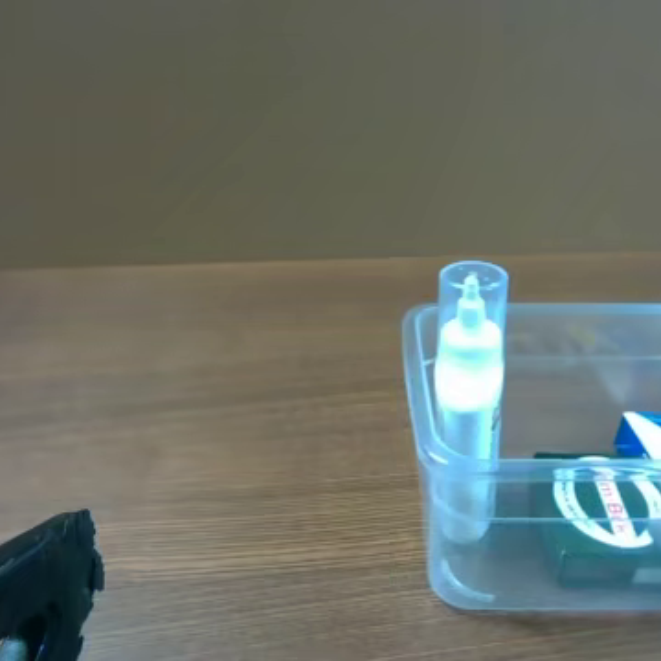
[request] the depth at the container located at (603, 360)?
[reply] 33 centimeters
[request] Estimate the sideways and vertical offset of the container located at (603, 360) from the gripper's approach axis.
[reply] 12 centimeters right, 9 centimeters down
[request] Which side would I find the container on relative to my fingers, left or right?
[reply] right
